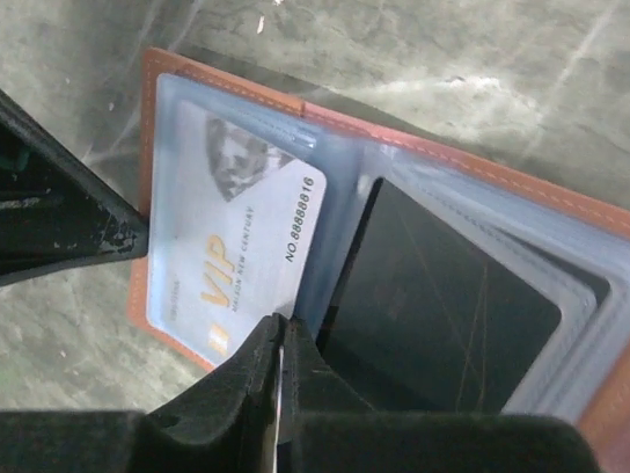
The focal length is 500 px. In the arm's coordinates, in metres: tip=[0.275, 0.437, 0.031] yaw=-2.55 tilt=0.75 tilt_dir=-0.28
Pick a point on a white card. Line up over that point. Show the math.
White card: at (237, 254)
Where the gripper would land: (307, 310)
Error right in the image: about -0.019 m
Error up in the image: about 0.019 m
Image right, in the arm's axes = (cos(yaw), sin(yaw)) = (cos(-2.55), sin(-2.55)) = (-0.830, -0.558)
Image up, in the arm's axes = (-sin(yaw), cos(yaw)) = (0.558, -0.830)
Move = error right * image right + error up * image up = -0.019 * (-0.830, -0.558) + 0.019 * (0.558, -0.830) = (0.026, -0.005) m
New position = tip + move = (0.275, 0.437) + (0.026, -0.005) = (0.301, 0.432) m
Length of the move = sqrt(0.026^2 + (-0.005)^2) = 0.026 m
Lined up to begin with (within 0.02 m)? 0.026 >= 0.02, so no
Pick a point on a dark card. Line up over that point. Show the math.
Dark card: at (440, 302)
Where the gripper would land: (307, 310)
Error right in the image: about 0.044 m
Error up in the image: about 0.016 m
Image right, in the arm's axes = (cos(yaw), sin(yaw)) = (cos(-2.55), sin(-2.55)) = (-0.830, -0.558)
Image up, in the arm's axes = (-sin(yaw), cos(yaw)) = (0.558, -0.830)
Move = error right * image right + error up * image up = 0.044 * (-0.830, -0.558) + 0.016 * (0.558, -0.830) = (-0.028, -0.038) m
New position = tip + move = (0.275, 0.437) + (-0.028, -0.038) = (0.247, 0.399) m
Length of the move = sqrt((-0.028)^2 + (-0.038)^2) = 0.047 m
Lined up to begin with (within 0.02 m)? 0.047 >= 0.02, so no
